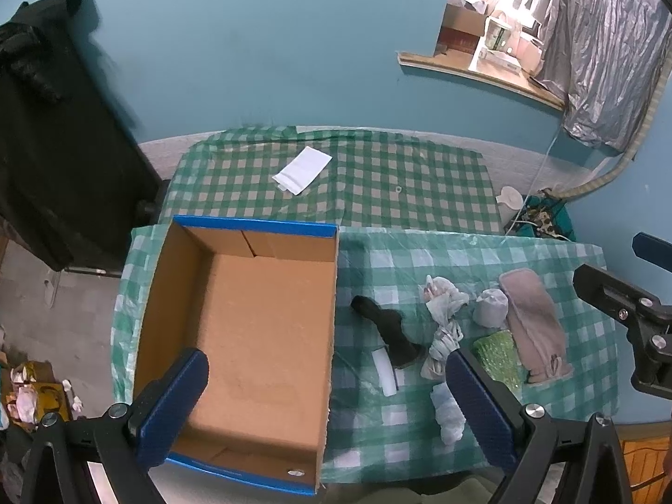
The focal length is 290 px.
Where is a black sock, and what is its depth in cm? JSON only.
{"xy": [386, 325], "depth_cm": 36.8}
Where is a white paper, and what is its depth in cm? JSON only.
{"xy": [302, 169], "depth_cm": 91.5}
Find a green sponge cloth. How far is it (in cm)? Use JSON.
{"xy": [498, 358], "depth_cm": 35.8}
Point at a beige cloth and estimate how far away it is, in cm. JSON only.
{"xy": [535, 325], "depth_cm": 35.9}
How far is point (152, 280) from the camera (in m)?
0.307
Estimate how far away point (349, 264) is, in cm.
43.3
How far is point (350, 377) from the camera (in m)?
0.371
